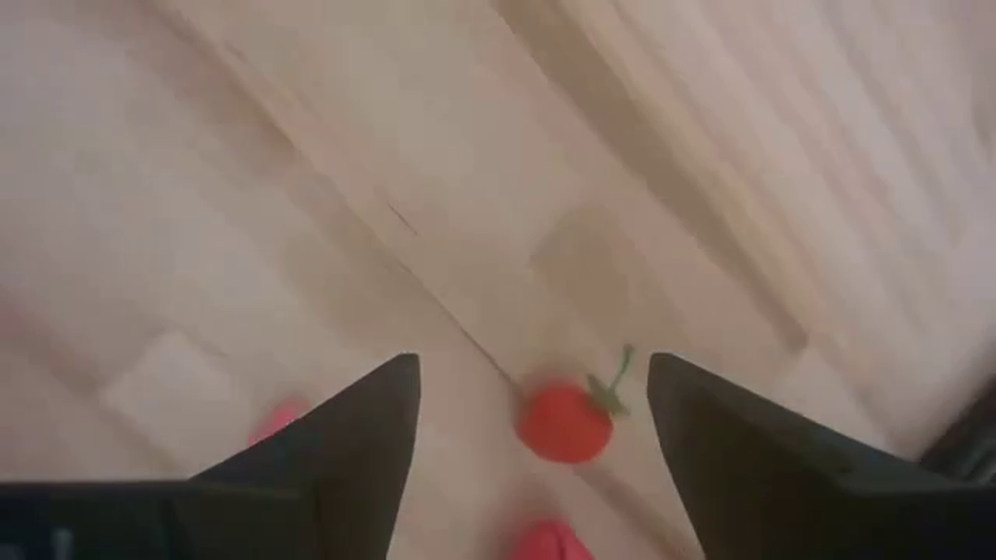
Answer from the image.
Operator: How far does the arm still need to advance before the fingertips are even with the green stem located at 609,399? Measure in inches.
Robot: approx. 5.0 in
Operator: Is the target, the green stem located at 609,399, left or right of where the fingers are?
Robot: right
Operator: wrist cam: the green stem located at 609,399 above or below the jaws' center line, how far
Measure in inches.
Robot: 3.6 in down
